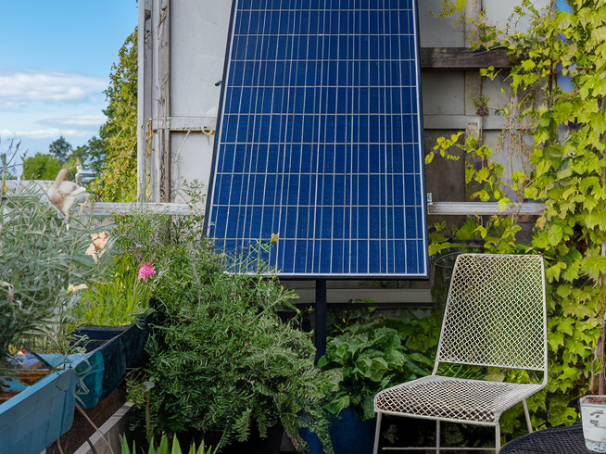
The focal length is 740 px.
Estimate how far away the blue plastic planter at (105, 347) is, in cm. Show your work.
Endpoints: (90, 326), (90, 406)
Real span ≈ 22.8 cm
Span in pixels = 406 - 326 = 80 px
Distance = focal length × real span / span in pixels = 740 × 22.8 / 80 = 210.9 cm
